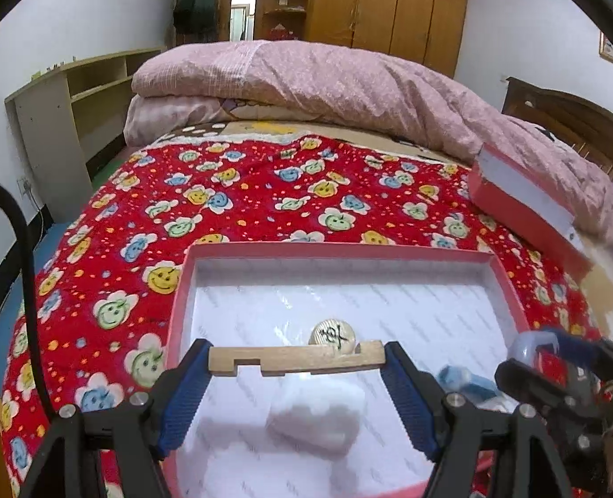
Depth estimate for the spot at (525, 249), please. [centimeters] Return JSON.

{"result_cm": 33}

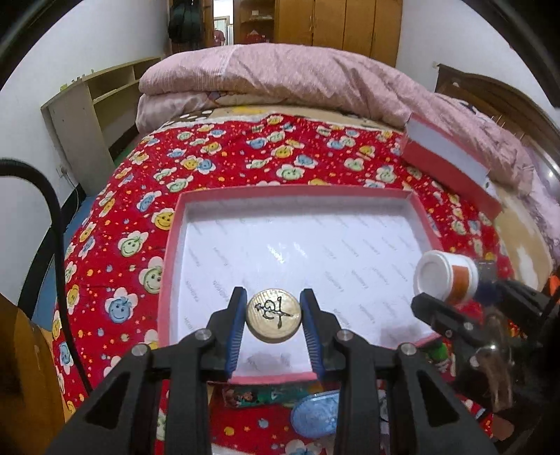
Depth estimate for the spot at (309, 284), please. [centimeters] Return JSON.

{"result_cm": 20}

